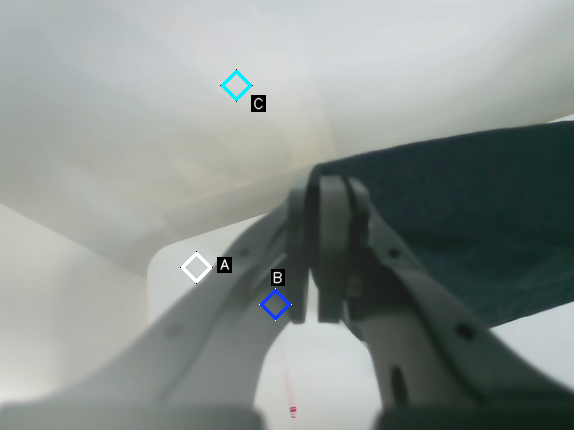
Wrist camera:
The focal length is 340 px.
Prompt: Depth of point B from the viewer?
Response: ~93 millimetres

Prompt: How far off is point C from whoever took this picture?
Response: ~551 millimetres

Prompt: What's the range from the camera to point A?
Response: ~663 millimetres

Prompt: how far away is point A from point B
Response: ~597 millimetres

